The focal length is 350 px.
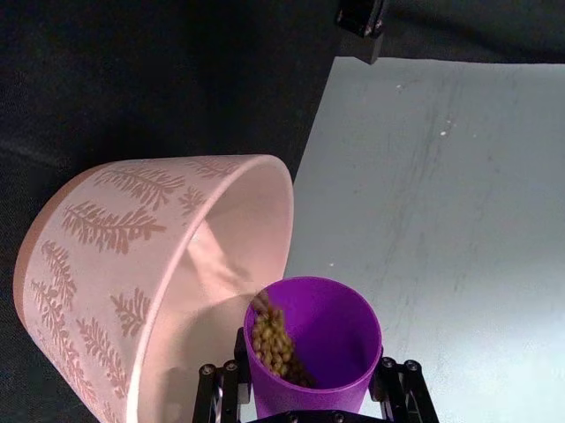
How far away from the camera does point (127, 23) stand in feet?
0.50

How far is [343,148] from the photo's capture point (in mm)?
753

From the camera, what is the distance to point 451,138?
2.301 ft

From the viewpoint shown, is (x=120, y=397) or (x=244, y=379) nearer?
(x=120, y=397)

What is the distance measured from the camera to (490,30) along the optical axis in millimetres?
623

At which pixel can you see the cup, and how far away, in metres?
(327, 339), 0.162 metres

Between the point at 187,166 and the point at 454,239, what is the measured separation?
651 millimetres

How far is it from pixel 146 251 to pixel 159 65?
0.12m

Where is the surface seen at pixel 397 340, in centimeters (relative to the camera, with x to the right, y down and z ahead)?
(22.0, 24.5, 65.6)

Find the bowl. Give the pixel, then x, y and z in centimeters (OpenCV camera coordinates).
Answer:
[132,247], at (-4.6, 1.1, 10.8)

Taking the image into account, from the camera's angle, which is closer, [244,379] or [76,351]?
[76,351]

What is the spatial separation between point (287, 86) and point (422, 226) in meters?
0.46

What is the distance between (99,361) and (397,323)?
644 mm

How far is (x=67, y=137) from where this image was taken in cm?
14.1

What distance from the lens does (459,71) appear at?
2.372 feet

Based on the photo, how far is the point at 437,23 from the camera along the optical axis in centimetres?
64.4

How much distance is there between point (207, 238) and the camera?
0.704 feet

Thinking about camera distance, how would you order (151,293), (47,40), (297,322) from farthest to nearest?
(297,322) > (47,40) > (151,293)

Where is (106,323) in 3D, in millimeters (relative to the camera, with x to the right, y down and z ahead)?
(-53, 34, 104)
